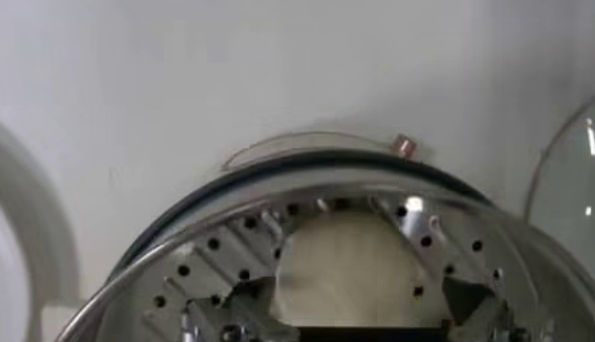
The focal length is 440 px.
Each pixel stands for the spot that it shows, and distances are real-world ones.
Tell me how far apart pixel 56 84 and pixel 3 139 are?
0.197 feet

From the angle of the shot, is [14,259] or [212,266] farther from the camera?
[14,259]

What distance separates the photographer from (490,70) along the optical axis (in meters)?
0.39

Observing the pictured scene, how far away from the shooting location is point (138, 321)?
0.815 feet

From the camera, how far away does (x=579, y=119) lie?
0.40 metres

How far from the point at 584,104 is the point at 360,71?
0.22 meters

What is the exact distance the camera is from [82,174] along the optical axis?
373mm

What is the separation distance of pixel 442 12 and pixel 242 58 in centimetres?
17.5

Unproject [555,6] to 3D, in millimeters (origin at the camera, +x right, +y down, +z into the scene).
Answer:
(233, -149, 381)

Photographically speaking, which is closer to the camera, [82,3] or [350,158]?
[350,158]

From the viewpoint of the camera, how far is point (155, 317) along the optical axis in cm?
25.1

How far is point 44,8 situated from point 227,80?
141 mm

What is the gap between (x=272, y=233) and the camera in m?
0.26

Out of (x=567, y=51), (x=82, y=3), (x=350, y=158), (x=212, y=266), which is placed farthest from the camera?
(x=567, y=51)

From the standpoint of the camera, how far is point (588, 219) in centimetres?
41.4

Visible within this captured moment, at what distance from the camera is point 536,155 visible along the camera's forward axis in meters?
0.40

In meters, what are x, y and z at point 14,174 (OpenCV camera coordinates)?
(-0.223, 0.003, 0.370)

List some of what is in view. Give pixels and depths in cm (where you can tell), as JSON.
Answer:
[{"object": "baozi", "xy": [355, 262]}, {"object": "perforated tray", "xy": [208, 262], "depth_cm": 25.1}]
